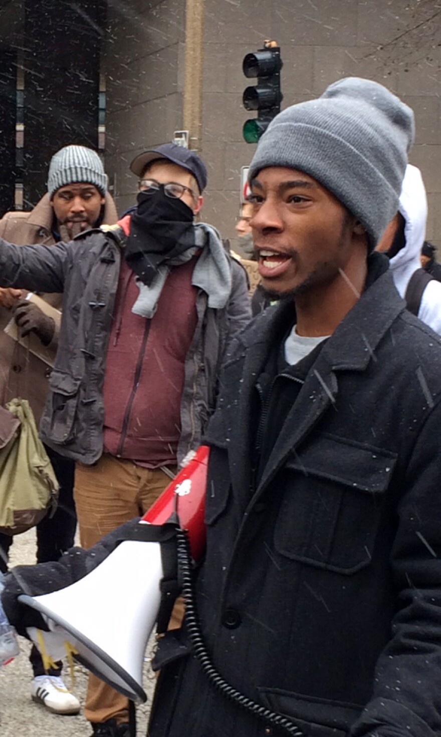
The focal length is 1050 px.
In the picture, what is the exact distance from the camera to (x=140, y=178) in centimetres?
447

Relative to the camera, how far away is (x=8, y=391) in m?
4.66

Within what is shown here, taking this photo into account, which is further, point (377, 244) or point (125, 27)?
point (125, 27)

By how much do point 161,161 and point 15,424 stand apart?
4.07ft

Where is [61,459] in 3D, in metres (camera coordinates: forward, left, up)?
(4.69, 0.71, -0.40)

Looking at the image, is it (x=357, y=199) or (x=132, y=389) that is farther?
(x=132, y=389)

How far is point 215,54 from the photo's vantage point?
14.8m

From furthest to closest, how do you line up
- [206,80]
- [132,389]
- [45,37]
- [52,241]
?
[45,37], [206,80], [52,241], [132,389]

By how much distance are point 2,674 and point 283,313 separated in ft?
10.9

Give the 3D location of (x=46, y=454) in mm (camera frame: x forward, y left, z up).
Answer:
(4457, 736, -364)

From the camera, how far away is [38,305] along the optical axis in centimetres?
455

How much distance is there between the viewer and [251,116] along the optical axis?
49.2ft

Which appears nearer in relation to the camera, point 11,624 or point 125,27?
point 11,624

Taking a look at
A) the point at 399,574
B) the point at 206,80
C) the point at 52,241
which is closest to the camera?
the point at 399,574

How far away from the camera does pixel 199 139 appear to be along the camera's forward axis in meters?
10.3

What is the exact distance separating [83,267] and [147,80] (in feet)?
40.4

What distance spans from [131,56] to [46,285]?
13.3 meters

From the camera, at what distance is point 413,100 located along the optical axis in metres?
15.0

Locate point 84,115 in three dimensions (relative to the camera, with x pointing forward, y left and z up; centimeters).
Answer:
(2000, 257, 480)

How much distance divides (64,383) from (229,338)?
26.4 inches

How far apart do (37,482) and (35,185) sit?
17157 mm

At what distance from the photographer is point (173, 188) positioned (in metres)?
4.23

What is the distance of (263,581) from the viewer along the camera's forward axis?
1.91 m
